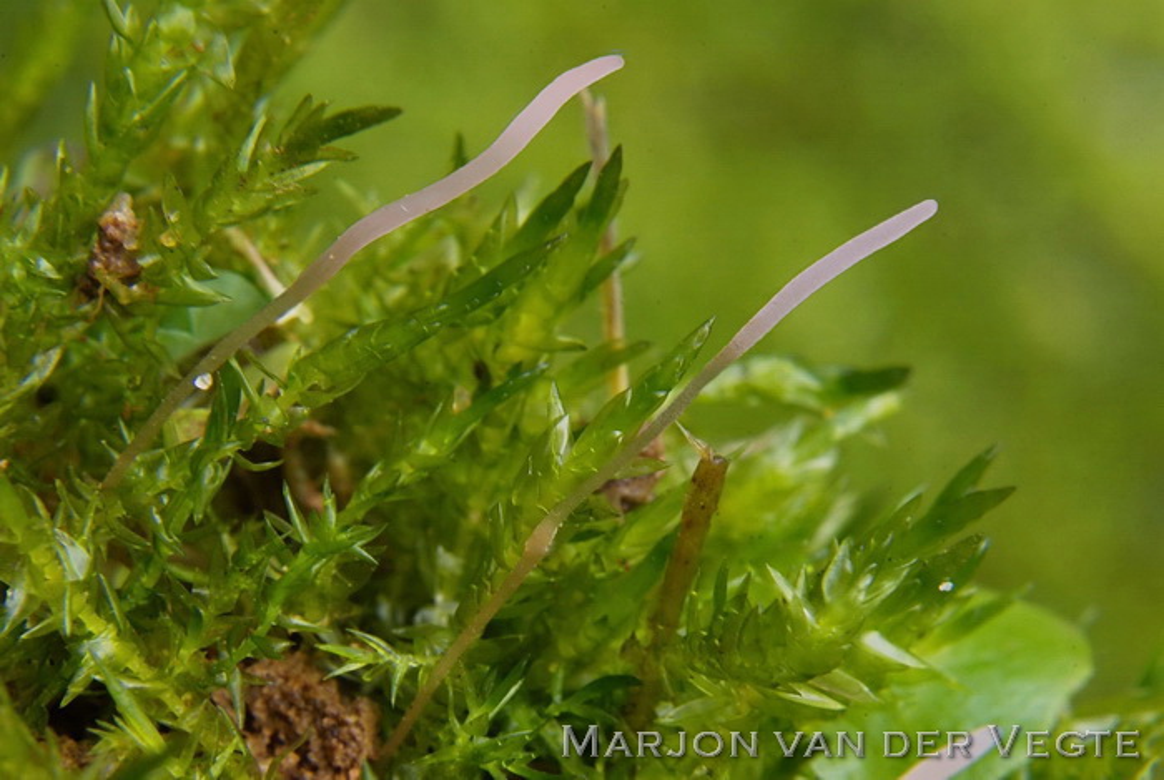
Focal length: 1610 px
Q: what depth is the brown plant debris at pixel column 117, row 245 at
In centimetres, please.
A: 5.9 centimetres.
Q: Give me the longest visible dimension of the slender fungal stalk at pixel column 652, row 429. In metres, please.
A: 0.025 metres.
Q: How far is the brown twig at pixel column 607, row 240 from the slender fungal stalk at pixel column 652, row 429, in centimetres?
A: 1.5 centimetres.
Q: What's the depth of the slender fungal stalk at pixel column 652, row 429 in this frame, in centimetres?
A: 5.3 centimetres.
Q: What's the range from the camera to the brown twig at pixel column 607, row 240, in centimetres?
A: 6.6 centimetres.
